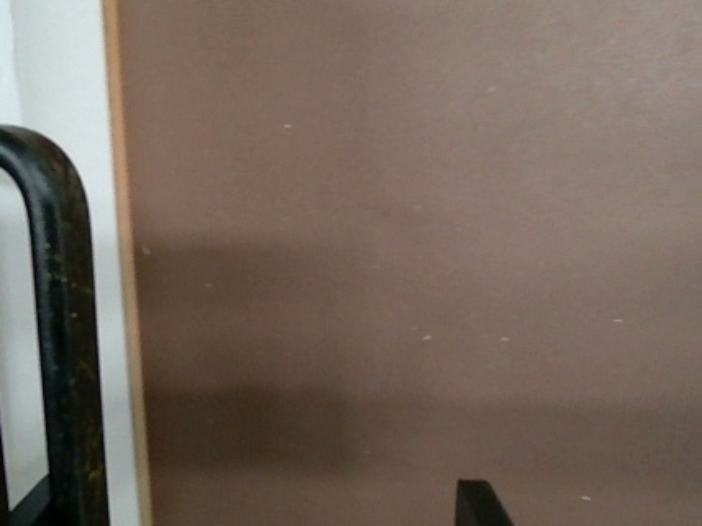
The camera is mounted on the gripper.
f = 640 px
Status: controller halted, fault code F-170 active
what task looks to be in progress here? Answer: No clear task visible
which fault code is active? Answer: F-170
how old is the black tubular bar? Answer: can't tell from the photo
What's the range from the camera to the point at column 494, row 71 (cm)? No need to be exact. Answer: 26 cm
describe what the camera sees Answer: A plain brown surface with small pale flecks and soft shadows fills most of the view, with a light tan edge, a white area and a worn black curved bar on the left, and a small dark piece poking in at the bottom.
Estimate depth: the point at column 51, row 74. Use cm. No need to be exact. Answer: 22 cm
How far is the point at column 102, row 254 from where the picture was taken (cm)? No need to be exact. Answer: 26 cm
